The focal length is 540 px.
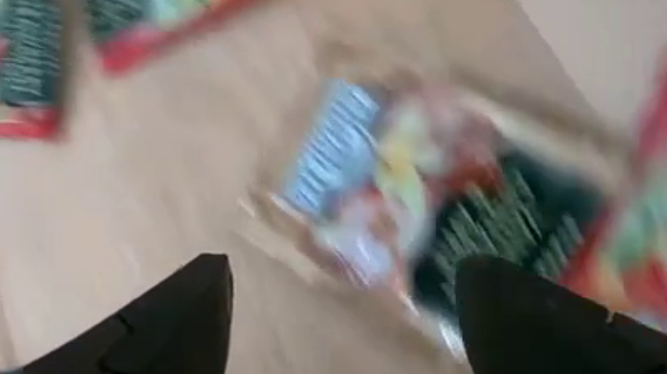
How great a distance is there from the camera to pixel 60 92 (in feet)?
0.570

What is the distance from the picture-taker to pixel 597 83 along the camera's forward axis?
4.70 inches

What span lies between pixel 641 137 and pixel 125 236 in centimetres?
13.9

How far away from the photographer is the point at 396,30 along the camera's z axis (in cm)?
13.6

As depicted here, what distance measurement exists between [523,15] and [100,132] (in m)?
0.128

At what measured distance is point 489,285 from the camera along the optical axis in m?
0.092

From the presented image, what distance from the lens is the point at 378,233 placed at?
134 millimetres

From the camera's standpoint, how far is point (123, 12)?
16.5 centimetres

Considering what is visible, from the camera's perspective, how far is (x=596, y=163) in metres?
0.118

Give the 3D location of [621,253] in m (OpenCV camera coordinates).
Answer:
(0.058, 0.014, 0.114)

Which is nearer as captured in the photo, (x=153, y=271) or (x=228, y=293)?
(x=228, y=293)

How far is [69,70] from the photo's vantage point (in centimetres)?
17.4

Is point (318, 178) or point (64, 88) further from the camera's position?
point (64, 88)

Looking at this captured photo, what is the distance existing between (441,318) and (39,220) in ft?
0.445

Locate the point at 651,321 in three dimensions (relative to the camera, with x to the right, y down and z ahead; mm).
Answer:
(63, 27, 112)

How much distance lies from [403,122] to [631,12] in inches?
2.09
